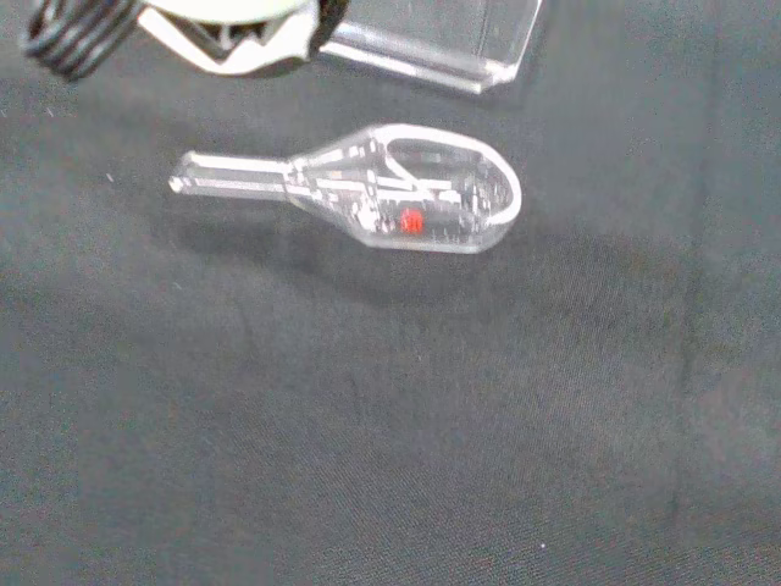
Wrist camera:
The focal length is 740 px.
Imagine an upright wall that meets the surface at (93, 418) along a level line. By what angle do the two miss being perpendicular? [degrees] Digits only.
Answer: 0
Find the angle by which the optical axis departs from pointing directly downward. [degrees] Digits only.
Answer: 37
